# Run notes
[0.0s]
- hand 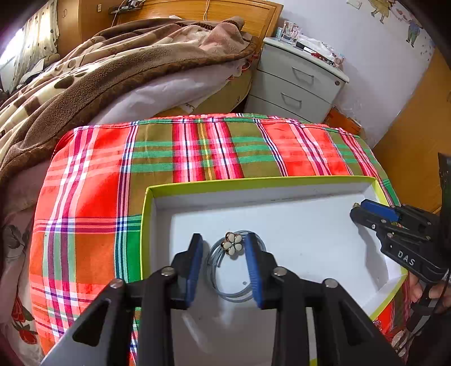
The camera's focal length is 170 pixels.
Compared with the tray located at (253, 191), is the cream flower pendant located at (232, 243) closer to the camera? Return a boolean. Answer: True
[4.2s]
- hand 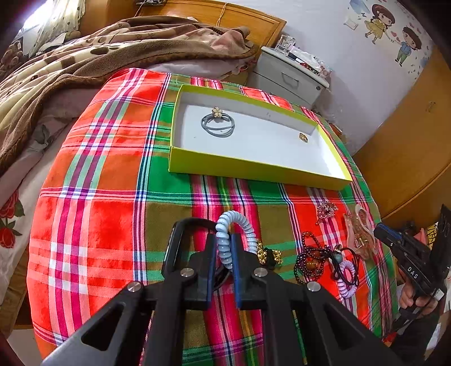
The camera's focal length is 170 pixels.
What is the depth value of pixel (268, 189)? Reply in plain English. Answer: It's roughly 20.0 cm from the lens.
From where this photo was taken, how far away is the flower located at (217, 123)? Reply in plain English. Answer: Depth: 23.1 cm.
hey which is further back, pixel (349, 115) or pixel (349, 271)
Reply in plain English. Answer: Pixel (349, 115), by depth.
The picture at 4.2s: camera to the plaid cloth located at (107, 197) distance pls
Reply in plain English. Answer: Around 13.1 cm.
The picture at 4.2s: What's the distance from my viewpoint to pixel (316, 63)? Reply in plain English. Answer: 71.4 cm or so.
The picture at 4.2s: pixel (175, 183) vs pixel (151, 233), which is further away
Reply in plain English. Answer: I'd go with pixel (175, 183).
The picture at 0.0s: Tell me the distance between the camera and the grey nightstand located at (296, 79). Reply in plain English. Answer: The grey nightstand located at (296, 79) sits about 57.8 cm away.
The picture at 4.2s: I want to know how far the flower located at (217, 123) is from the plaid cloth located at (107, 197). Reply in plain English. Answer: The distance is about 17.3 cm.
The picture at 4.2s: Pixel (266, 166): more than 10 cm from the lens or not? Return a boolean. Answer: True
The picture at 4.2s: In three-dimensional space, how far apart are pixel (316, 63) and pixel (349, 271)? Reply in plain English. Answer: Somewhere around 112.2 cm.
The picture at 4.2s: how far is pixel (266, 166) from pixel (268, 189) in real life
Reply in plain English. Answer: About 3.6 cm.
